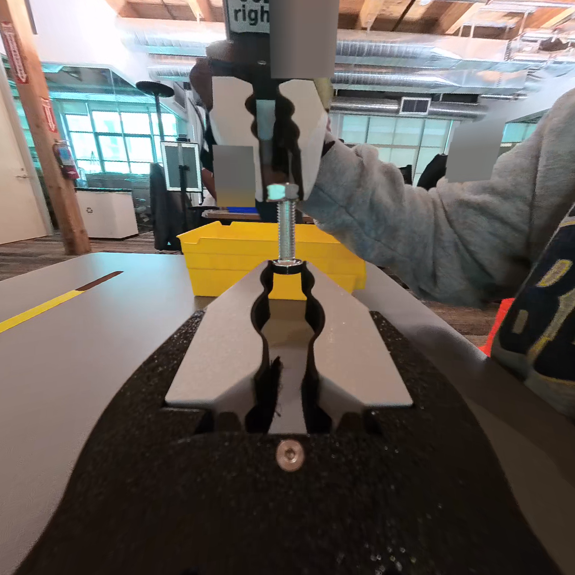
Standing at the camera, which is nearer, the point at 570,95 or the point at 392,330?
the point at 392,330

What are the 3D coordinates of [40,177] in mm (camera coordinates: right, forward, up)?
(-4061, 3967, 1805)

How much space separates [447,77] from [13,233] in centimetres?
727.0

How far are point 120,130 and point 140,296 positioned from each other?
6.413m

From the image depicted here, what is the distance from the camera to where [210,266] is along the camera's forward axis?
1.255ft

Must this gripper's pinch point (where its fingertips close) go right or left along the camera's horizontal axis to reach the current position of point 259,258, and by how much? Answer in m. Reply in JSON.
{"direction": "left", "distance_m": 0.044}

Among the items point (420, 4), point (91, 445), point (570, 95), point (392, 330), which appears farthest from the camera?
point (420, 4)

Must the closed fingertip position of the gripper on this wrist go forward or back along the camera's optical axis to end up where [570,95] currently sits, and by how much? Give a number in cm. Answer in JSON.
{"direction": "forward", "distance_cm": 9.3}

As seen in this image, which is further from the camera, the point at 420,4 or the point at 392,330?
the point at 420,4

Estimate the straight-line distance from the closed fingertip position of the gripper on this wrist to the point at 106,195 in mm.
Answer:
4634

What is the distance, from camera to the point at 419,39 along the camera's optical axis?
3533mm

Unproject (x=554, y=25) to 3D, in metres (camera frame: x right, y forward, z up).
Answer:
(3.702, 3.345, 3.640)

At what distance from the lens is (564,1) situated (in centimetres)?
284.5

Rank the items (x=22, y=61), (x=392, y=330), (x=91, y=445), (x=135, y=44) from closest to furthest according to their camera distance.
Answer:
1. (x=91, y=445)
2. (x=392, y=330)
3. (x=22, y=61)
4. (x=135, y=44)

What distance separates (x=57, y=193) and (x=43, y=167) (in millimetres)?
277

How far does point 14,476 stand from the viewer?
14.9 centimetres

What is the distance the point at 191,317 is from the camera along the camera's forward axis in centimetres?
9.2

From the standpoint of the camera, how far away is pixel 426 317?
370 mm

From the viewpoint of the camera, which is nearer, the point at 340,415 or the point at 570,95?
the point at 340,415

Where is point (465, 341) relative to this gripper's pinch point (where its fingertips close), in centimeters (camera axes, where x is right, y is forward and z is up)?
(23.0, 16.1, -8.5)

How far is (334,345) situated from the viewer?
80 mm

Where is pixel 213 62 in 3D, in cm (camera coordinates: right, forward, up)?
(-5.0, 16.3, 15.2)

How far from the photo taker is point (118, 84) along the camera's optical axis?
4077mm

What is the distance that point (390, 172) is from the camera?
27.0cm

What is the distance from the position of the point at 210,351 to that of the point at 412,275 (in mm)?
316

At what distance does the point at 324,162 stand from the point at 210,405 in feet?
0.822

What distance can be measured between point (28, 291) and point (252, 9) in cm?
51.7
